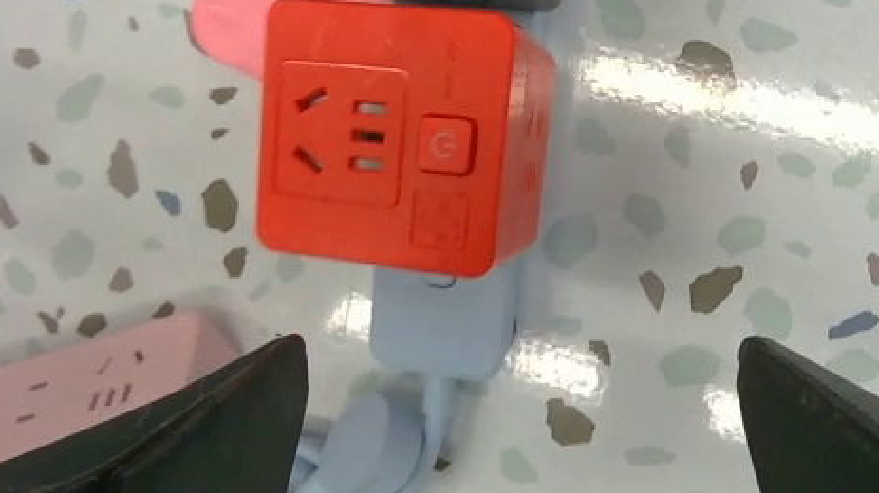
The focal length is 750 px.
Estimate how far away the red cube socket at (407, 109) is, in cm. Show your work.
Physical span ~ 5.8 cm
Edge pixels: (395, 267), (415, 6)
Span in pixels = sqrt((415 - 395)**2 + (267 - 6)**2) = 262 px
Depth = focal length * physical span / span in pixels = 750 * 5.8 / 262 = 16.6 cm
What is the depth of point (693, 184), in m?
0.244
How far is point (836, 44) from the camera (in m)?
0.230
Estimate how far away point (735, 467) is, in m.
0.256
